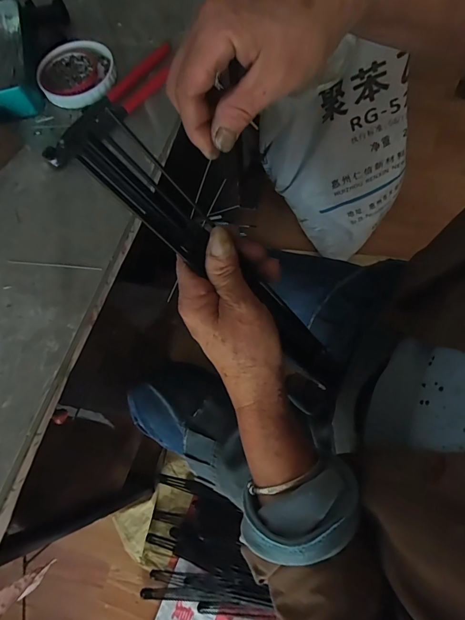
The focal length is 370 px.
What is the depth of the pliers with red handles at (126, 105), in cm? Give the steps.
Opposite edges: (45, 159), (172, 49)
Actual size ≈ 18.6 cm
Apparent size = √((172 − 45)² + (159 − 49)²) = 168 px
Depth = focal length × actual size ÷ apparent size = 370 × 18.6 ÷ 168 = 41.0 cm
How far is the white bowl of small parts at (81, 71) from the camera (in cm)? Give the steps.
Opposite edges: (36, 75), (116, 75)
Actual size ≈ 9.4 cm
Apparent size = 116 − 36 = 80 px
Depth = focal length × actual size ÷ apparent size = 370 × 9.4 ÷ 80 = 43.5 cm
